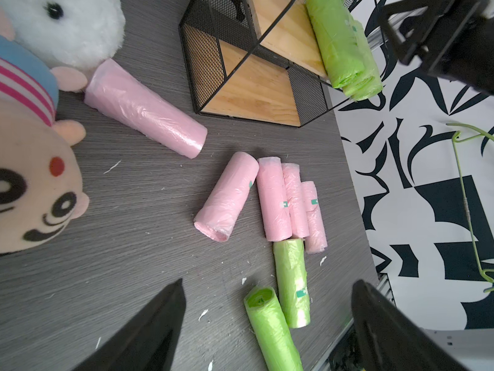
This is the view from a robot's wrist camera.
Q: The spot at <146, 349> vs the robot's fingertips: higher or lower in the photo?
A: The spot at <146, 349> is lower in the photo.
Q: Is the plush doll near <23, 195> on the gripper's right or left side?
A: Left, as far as I can tell.
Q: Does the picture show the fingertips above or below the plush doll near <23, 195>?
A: The fingertips appear below the plush doll near <23, 195> in the picture.
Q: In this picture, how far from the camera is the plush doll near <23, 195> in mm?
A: I'd estimate 138 mm.
